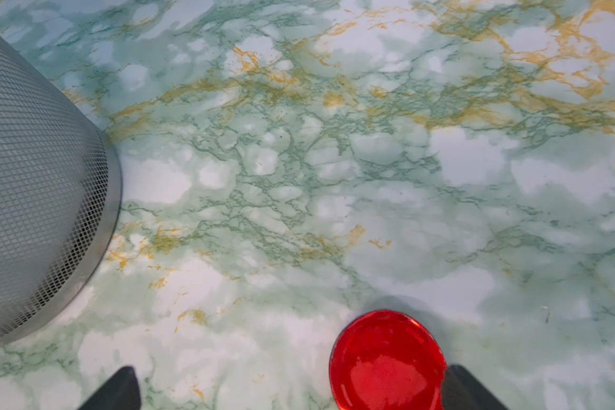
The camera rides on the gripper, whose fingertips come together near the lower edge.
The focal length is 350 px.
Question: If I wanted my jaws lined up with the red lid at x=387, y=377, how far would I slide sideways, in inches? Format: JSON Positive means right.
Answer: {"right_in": 2.2}

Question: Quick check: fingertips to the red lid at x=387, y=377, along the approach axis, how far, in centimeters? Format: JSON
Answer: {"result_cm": 6.3}

